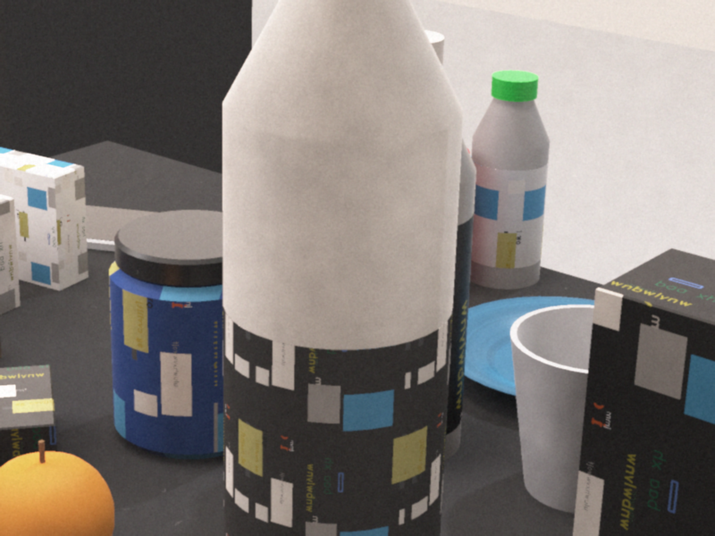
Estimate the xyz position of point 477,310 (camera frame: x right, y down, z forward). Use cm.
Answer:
(7.4, 2.6, 94.1)

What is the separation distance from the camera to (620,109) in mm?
4816

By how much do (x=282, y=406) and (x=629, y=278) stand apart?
0.155 meters

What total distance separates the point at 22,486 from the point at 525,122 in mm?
454

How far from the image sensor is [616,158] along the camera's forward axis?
432.7 centimetres

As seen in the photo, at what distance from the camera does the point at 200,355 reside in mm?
759

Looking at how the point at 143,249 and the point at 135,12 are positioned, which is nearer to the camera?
the point at 143,249

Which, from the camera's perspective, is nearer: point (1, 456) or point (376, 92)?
point (376, 92)

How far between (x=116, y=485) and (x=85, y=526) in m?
0.105

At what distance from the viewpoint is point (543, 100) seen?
4890 mm

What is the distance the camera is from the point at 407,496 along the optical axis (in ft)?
1.900

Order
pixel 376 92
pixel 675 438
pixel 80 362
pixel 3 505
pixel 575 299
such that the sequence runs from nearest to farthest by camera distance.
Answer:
1. pixel 376 92
2. pixel 675 438
3. pixel 3 505
4. pixel 80 362
5. pixel 575 299

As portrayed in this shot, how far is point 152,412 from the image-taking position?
77.4 cm

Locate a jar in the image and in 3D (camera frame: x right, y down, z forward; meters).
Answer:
(169, 333), at (-0.093, 0.032, 0.755)

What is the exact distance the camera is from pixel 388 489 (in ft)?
1.878

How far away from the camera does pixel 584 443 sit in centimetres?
62.8

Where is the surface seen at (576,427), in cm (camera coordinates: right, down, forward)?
(10.4, 7.5, 72.2)

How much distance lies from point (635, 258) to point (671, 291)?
3035 millimetres
